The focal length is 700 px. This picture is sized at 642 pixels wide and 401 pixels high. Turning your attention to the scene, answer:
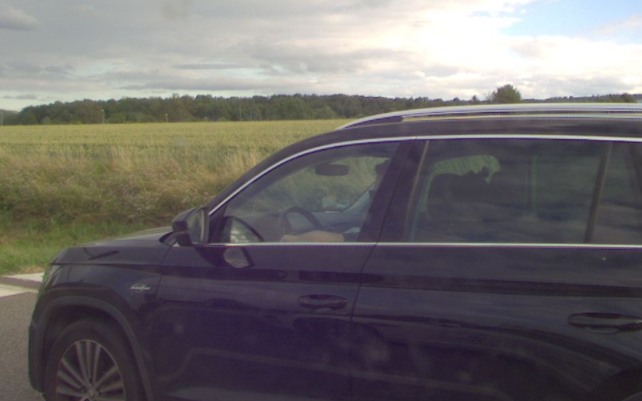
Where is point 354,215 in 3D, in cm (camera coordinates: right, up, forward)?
(22, -8, 444)

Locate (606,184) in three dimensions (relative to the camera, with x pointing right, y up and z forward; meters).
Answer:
(0.93, 0.05, 2.23)

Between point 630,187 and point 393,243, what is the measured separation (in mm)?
1924

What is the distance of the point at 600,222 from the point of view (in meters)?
2.35

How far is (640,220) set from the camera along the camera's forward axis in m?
2.26

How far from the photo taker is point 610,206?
2.31 metres

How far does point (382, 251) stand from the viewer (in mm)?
4264

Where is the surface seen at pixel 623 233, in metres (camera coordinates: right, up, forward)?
(0.98, -0.10, 2.24)

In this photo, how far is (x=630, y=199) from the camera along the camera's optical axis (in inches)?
94.3

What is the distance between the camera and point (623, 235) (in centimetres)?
224

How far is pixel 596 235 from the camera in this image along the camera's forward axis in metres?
2.35

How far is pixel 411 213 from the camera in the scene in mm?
2520

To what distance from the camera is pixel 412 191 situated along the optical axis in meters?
2.70
